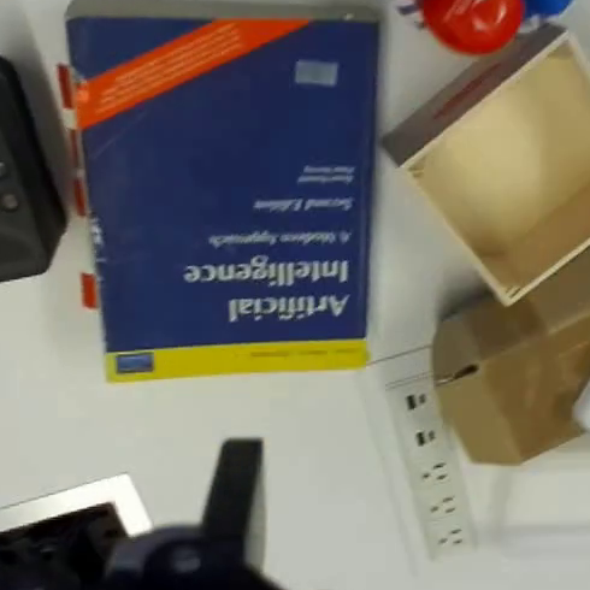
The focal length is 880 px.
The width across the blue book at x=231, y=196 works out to 0.185 m.
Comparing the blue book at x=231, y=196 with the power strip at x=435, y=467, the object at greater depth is the power strip.
